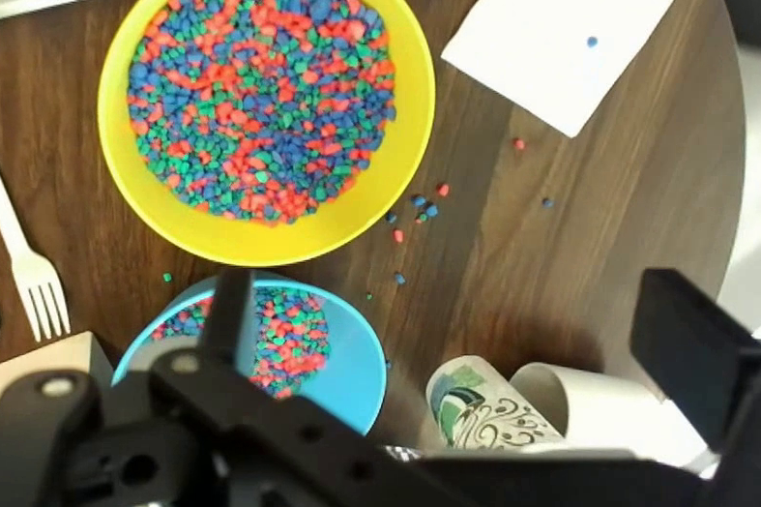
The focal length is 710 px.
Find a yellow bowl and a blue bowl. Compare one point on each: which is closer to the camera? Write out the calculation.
Yellow bowl: at (238, 242), depth ≈ 40.4 cm
Blue bowl: at (345, 387), depth ≈ 49.8 cm
Compare the depths: 40.4 < 49.8
Closer to the camera: yellow bowl
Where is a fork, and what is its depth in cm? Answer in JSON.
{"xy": [36, 276], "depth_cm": 44.0}
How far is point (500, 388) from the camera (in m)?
0.520
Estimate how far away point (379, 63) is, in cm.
39.4
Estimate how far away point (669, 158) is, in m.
0.520
